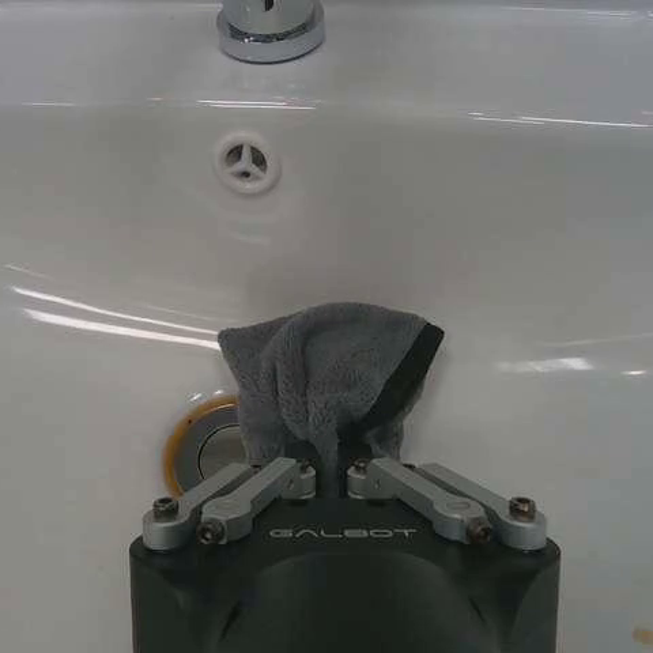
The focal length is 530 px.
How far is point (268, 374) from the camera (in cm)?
19.3
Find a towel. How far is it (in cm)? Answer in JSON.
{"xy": [329, 381], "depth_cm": 18.7}
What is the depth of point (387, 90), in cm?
21.4
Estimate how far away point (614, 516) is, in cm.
20.5
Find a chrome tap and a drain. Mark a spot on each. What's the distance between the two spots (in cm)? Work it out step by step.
Chrome tap: at (271, 26), depth ≈ 22.4 cm
Drain: at (197, 445), depth ≈ 25.6 cm
Gap across the image ≈ 18.9 cm
Depth gap = 25.6 - 22.4 = 3.2 cm
Distance = √(gap across the image² + depth gap²) = √(18.9² + 3.2²) = 19.2 cm
